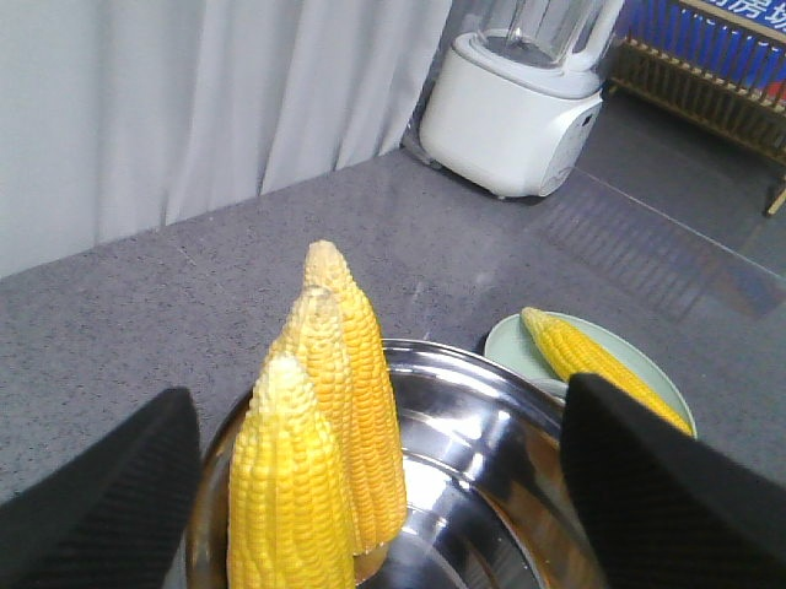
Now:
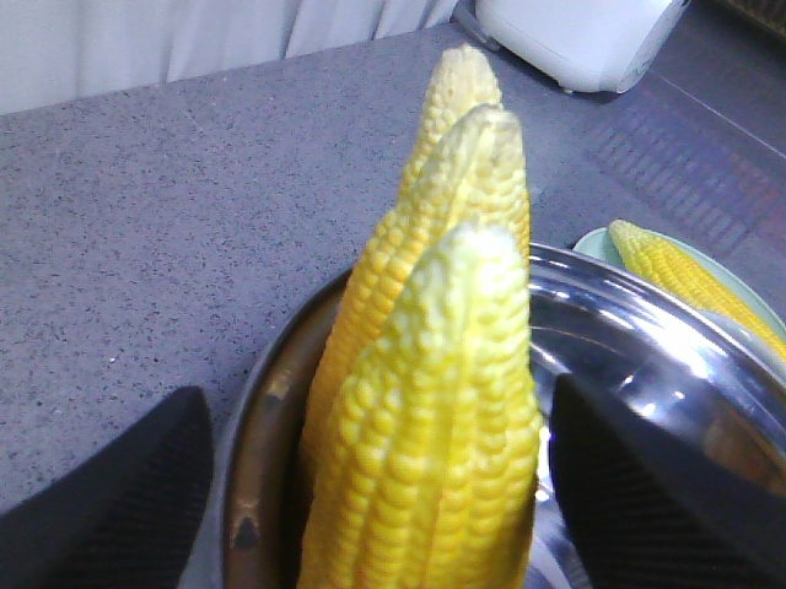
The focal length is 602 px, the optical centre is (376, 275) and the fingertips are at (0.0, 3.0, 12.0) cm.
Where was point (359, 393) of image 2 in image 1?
[240, 439]
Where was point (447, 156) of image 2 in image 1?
[295, 312]
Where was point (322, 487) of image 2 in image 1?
[230, 495]
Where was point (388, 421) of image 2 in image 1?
[251, 451]
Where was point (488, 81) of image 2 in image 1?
[335, 259]
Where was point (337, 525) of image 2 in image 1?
[236, 510]
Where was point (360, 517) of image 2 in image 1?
[243, 502]
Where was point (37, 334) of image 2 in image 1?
[67, 431]
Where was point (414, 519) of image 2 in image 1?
[266, 499]
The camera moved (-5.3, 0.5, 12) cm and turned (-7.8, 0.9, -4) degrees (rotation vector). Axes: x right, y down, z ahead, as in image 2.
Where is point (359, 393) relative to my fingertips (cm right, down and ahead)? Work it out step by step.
Match in image 1: (240, 439)
Lens distortion: small
Without the rotation = (240, 439) rotated by (7.8, -0.9, 4) degrees = (226, 344)
Parallax in x = 226 - 359 = -133 px
Pixels from centre = 226 - 376 = -150 px
Depth = (focal length * move right - pixels from centre * move ahead) / parallax = (602 * (-5.3) - (-150) * 12) / (-133) = (-3190.6 - (-1800)) / (-133) = -1390.6 / (-133) = 10.5 cm
Right of the camera = (x - centre x) * depth / focal length = (359 - 376) * 10.5 / 602 = -0.3 cm
Down from the camera = (y - centre y) * depth / focal length = (393 - 275) * 10.5 / 602 = 2.1 cm
From the fingertips = (right, down, depth) - fingertips = (-0.3, 2.1, 10.5) - (0.0, 3.0, 12.0) = (-0.3, -0.9, -1.5) cm
Would closing now pinch that exact spot? maybe
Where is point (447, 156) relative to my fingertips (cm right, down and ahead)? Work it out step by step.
Match in image 1: (295, 312)
Lens distortion: small
Without the rotation = (295, 312) rotated by (7.8, -0.9, 4) degrees = (286, 224)
Parallax in x = 286 - 447 = -161 px
Pixels from centre = 286 - 376 = -90 px
Depth = (focal length * move right - pixels from centre * move ahead) / parallax = (602 * (-5.3) - (-90) * 12) / (-161) = (-3190.6 - (-1080)) / (-161) = -2110.6 / (-161) = 13.1 cm
Right of the camera = (x - centre x) * depth / focal length = (447 - 376) * 13.1 / 602 = 1.5 cm
Down from the camera = (y - centre y) * depth / focal length = (156 - 275) * 13.1 / 602 = -2.6 cm
From the fingertips = (right, down, depth) - fingertips = (1.5, -2.6, 13.1) - (0.0, 3.0, 12.0) = (1.5, -5.6, 1.1) cm
Would closing now pinch that exact spot? no
